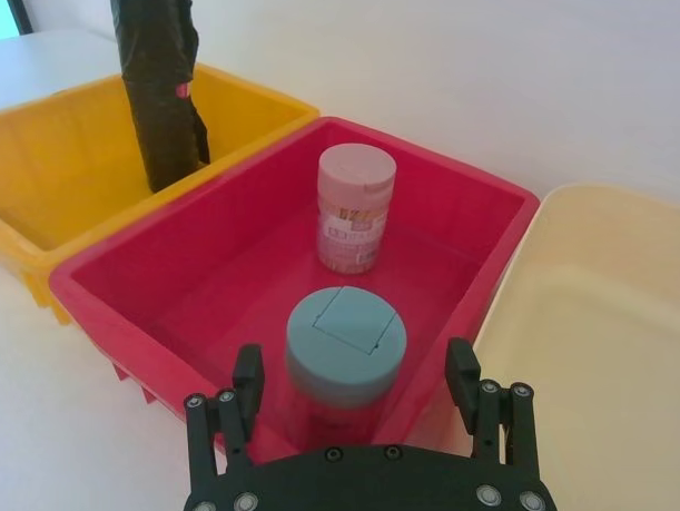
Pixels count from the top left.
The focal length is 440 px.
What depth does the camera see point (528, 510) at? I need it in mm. 97 millimeters.
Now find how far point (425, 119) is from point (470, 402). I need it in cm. 32.7 centimeters.
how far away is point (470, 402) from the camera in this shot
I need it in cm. 14.8 centimeters.
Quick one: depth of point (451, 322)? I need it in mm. 205 millimeters.
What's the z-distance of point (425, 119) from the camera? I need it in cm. 41.8 centimeters.
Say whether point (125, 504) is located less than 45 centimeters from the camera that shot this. Yes.
